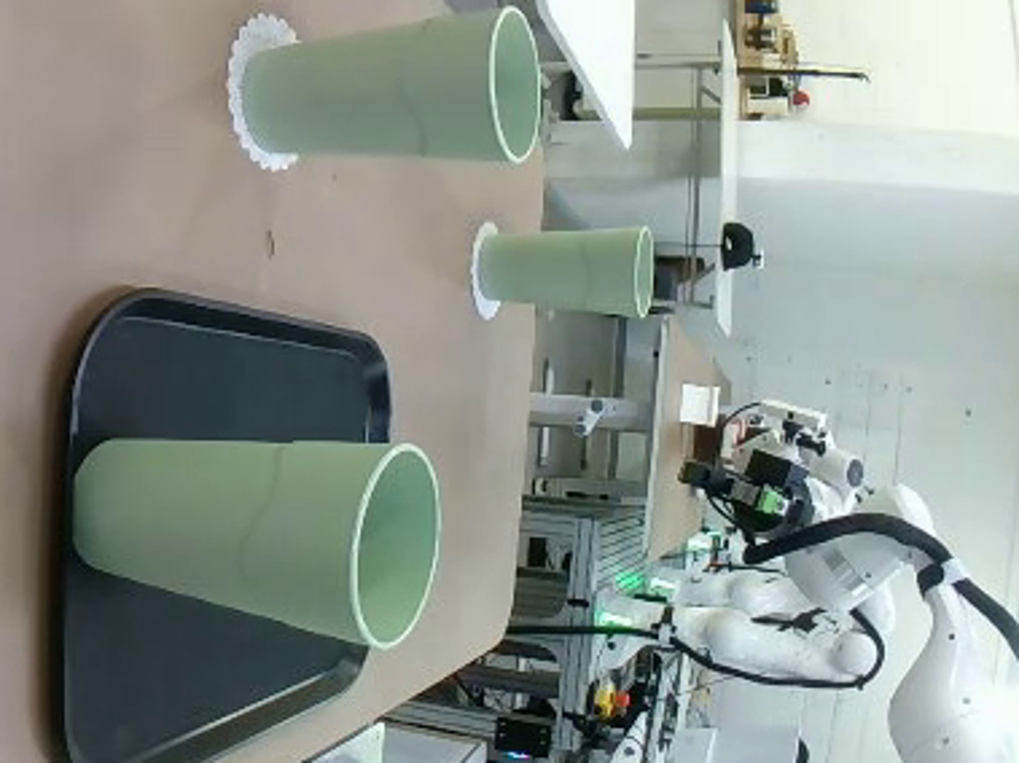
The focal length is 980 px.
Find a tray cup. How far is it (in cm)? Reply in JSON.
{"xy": [256, 535], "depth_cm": 38.4}
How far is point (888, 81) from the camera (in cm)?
376.4
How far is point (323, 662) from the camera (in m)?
0.697
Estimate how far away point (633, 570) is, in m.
2.814
